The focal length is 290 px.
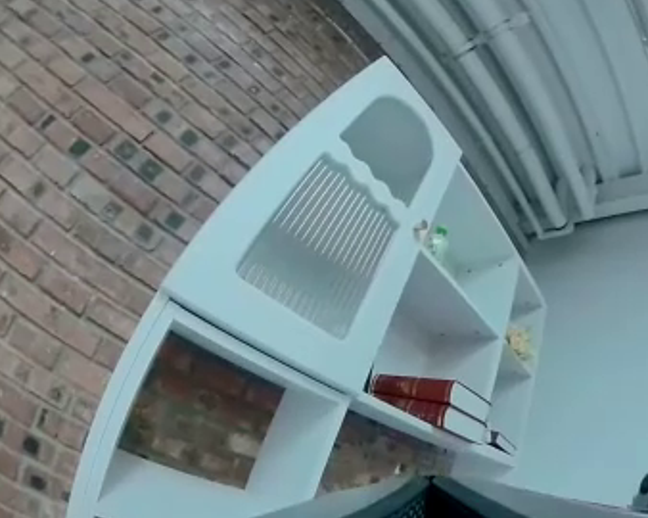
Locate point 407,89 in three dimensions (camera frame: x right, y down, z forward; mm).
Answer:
(166, -399, 640)

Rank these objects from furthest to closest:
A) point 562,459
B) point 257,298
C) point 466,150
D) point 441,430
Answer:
point 466,150, point 562,459, point 441,430, point 257,298

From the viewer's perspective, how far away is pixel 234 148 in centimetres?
76.7

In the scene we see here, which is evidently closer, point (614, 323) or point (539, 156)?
point (614, 323)

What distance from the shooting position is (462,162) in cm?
133.1

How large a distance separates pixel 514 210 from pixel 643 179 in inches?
31.25

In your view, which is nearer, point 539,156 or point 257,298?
point 257,298

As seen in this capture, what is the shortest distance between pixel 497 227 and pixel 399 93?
0.476 m

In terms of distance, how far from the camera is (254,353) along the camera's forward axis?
369mm

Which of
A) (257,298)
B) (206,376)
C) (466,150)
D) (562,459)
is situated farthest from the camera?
(466,150)

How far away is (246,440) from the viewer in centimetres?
58.7

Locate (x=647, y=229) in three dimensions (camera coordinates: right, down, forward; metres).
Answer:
(1.600, -0.288, 0.937)

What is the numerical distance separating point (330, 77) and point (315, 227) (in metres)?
0.787

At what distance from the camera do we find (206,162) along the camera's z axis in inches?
28.47

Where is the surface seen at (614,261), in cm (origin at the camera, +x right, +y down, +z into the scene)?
(141.7, -8.3, 100.6)

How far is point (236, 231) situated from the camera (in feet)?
1.277

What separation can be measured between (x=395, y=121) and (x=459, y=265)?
0.600 m

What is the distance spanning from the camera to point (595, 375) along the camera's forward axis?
0.776 m

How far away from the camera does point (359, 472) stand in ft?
2.210

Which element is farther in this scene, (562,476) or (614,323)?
(614,323)

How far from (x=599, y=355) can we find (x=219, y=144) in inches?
60.66

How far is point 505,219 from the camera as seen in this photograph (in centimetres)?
146.7

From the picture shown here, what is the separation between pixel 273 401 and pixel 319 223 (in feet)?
1.429
